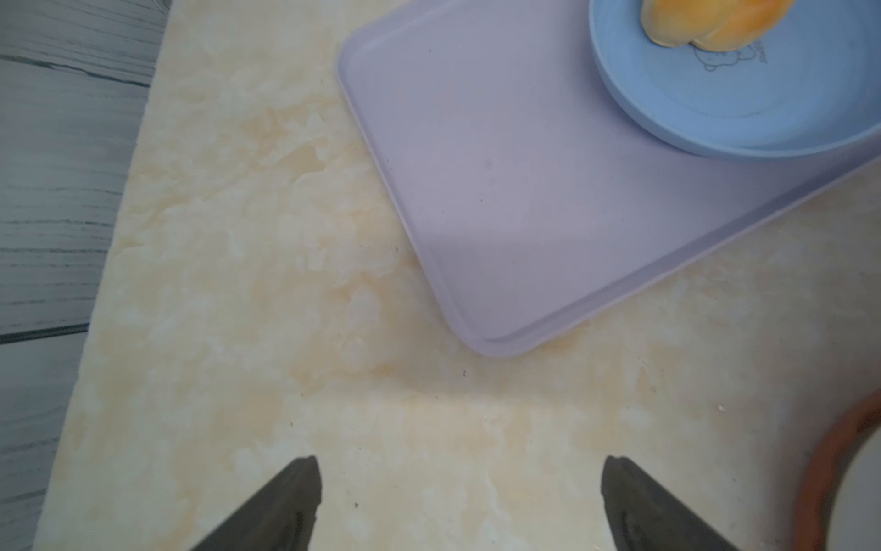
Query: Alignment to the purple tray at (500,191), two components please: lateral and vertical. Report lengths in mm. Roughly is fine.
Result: right: 35 mm, up: 48 mm
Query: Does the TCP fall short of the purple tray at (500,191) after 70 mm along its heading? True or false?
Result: true
